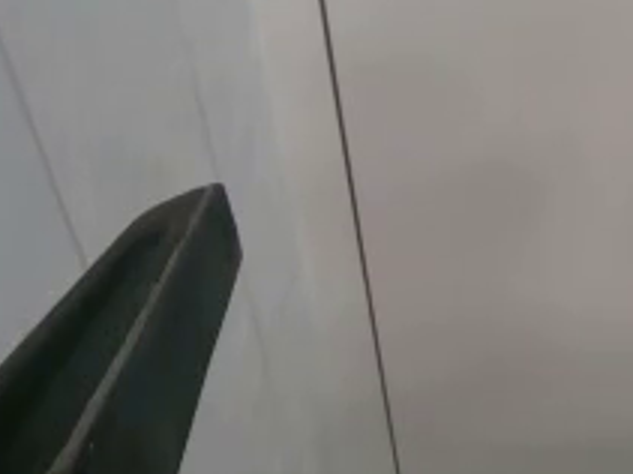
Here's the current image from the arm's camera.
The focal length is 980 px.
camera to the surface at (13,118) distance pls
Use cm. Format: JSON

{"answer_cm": 26.1}

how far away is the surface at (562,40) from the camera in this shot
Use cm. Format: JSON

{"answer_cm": 45.8}

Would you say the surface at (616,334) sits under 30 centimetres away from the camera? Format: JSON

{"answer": false}

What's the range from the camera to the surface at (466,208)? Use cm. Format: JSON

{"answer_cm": 52.4}

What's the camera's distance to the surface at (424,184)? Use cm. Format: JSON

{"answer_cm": 51.9}

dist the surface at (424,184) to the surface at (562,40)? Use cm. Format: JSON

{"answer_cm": 10.8}

